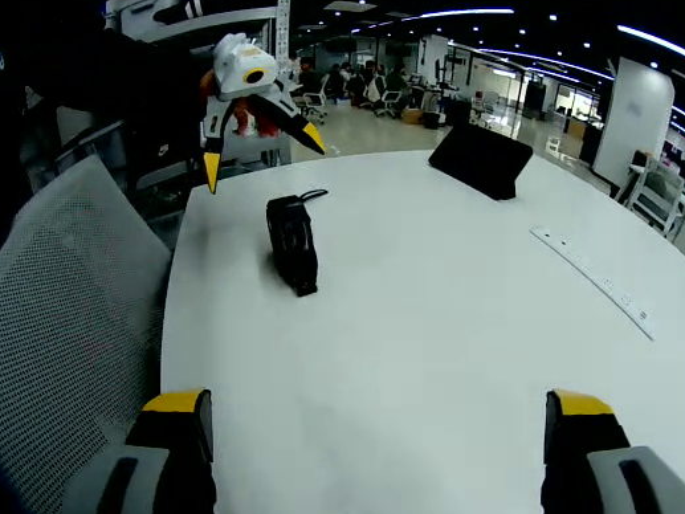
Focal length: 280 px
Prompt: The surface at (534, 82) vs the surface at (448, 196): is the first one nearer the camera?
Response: Nope.

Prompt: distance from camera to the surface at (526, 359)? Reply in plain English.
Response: Somewhere near 230 millimetres.

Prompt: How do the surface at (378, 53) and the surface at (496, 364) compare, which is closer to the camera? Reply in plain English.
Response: Going with the surface at (496, 364).

